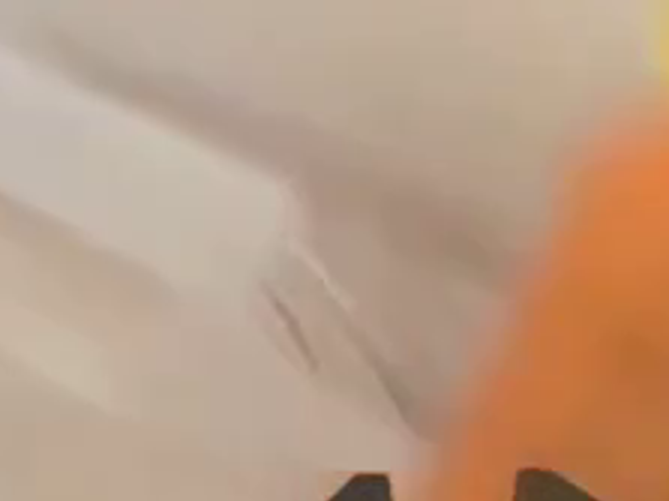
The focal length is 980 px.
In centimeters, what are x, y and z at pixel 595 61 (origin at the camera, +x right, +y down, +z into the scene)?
(6.9, -4.9, 26.0)

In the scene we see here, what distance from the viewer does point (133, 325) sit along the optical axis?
31.2 cm

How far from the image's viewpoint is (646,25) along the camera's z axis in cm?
25.5

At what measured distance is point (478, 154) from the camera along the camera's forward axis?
27.0cm

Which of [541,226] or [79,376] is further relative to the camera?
[79,376]

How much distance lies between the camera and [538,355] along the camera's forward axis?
254mm

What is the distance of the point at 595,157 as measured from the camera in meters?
0.256

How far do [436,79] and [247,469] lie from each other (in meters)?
0.126

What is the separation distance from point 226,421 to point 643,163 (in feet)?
0.462

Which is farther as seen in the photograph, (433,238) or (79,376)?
(79,376)

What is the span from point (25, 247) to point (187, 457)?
0.315ft

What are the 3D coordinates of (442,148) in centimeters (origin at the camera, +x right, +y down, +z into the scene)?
(3.0, -2.8, 27.5)

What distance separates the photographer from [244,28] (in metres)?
0.309

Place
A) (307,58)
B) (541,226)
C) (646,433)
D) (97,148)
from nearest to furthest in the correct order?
(646,433) < (541,226) < (307,58) < (97,148)

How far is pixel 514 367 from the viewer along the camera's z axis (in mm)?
257

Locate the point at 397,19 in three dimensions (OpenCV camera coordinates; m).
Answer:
(0.018, -0.066, 0.287)

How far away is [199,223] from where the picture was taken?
0.307 metres

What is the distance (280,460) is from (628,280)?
0.367 ft

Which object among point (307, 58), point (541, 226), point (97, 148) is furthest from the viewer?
point (97, 148)

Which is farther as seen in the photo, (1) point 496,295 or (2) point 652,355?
(1) point 496,295

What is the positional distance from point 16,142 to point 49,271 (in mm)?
48

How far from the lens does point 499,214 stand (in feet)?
0.869

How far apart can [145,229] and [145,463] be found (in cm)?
7.4
